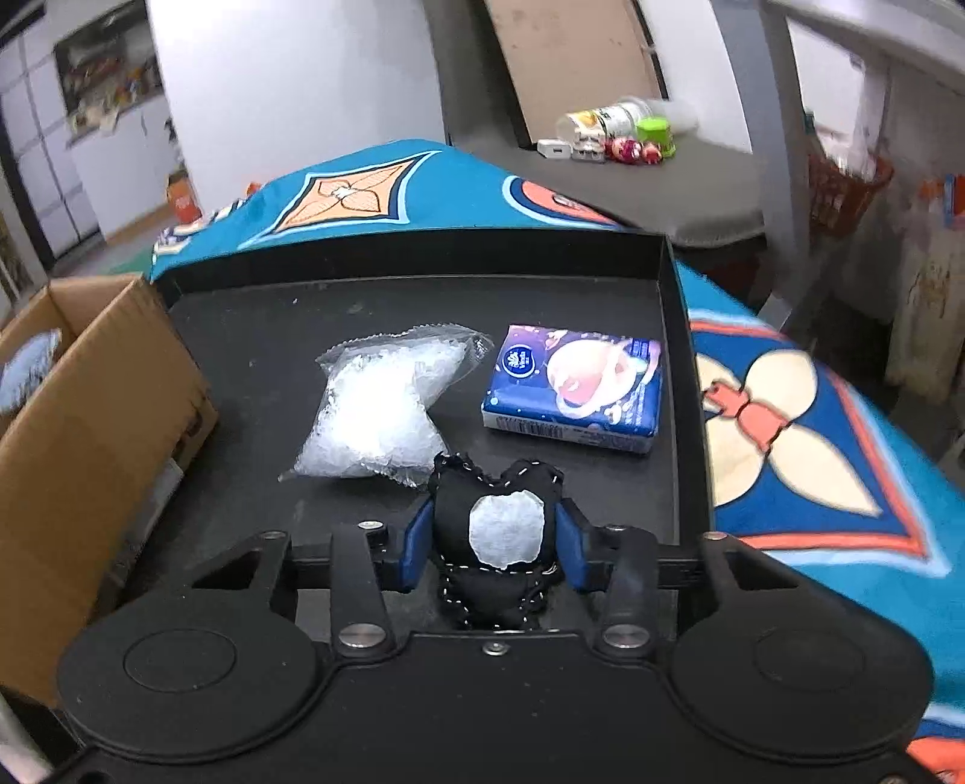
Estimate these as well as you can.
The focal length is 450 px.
To centre the black tray located at (256, 338), which direction would be productive to pan, right or left?
=> Left
Would the cardboard box located at (122, 406) have to move rightward in the picture to reach its centre?
=> Yes
Hit the cardboard box located at (122, 406) from its left side, as seen in the image: would it move toward the picture's middle?
=> Yes
